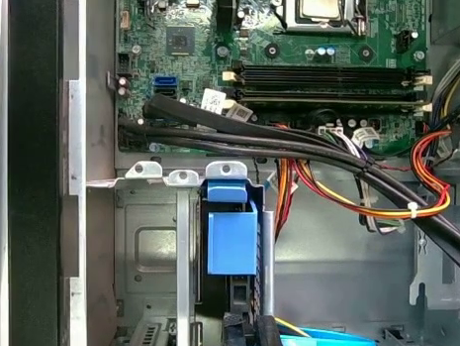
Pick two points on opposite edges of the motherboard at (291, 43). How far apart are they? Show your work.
Real size: about 24.9 cm
Edges: (116, 43), (427, 43)
Size in pixels = 427 - 116 = 311 px
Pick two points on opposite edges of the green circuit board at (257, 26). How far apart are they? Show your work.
Real size: about 24.7 cm
Edges: (117, 26), (425, 26)
Size in pixels = 425 - 117 = 308 px
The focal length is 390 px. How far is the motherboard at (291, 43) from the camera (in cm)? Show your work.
Depth = focal length * real size / size in pixels = 390 * 24.9 / 311 = 31.2 cm
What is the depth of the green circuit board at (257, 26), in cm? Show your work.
Depth = focal length * real size / size in pixels = 390 * 24.7 / 308 = 31.3 cm
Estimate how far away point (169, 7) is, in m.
0.304
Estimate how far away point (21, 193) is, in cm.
14.4
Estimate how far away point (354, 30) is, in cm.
30.5
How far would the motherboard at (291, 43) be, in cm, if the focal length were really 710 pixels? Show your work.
Depth = focal length * real size / size in pixels = 710 * 24.9 / 311 = 56.8 cm
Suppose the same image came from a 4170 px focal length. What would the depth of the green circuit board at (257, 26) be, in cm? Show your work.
Depth = focal length * real size / size in pixels = 4170 * 24.7 / 308 = 334.4 cm
